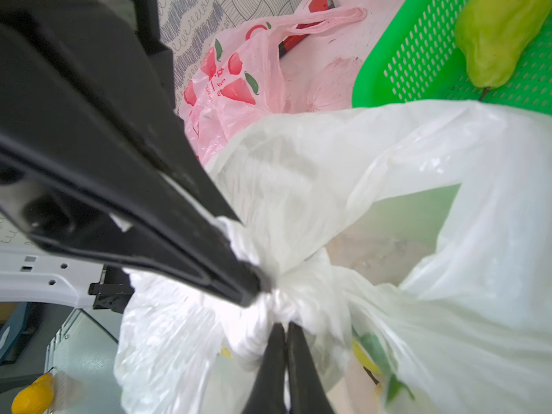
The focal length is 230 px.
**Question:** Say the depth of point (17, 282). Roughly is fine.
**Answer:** about 10in

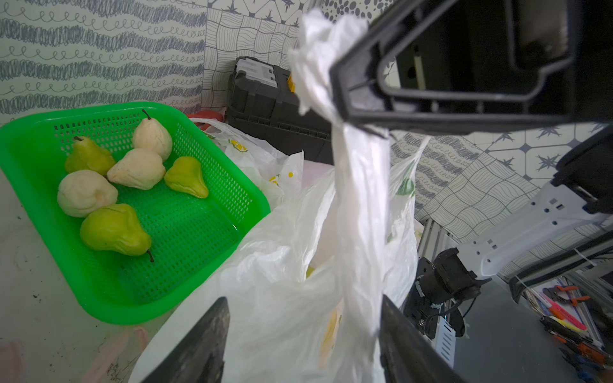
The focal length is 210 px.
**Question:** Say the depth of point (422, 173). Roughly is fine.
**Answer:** about 29in

